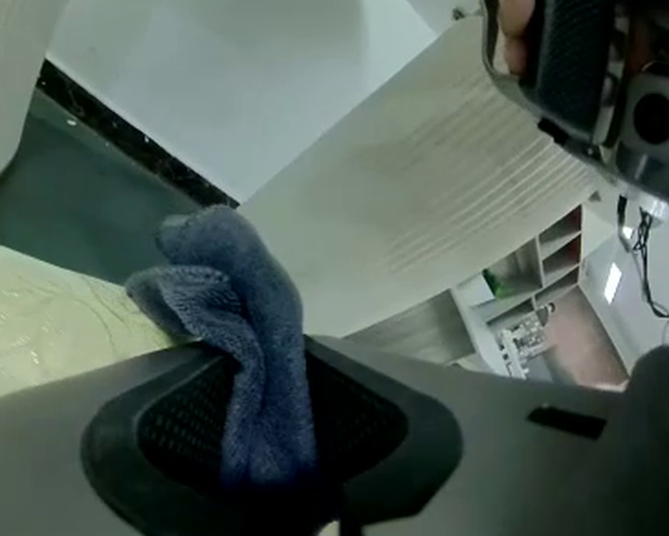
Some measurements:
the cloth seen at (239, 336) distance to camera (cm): 9.4
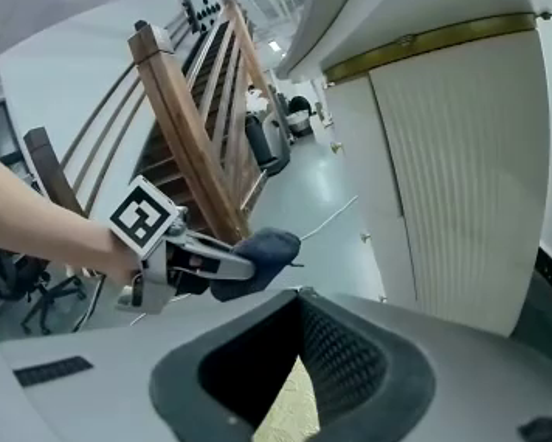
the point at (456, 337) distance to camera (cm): 6.3
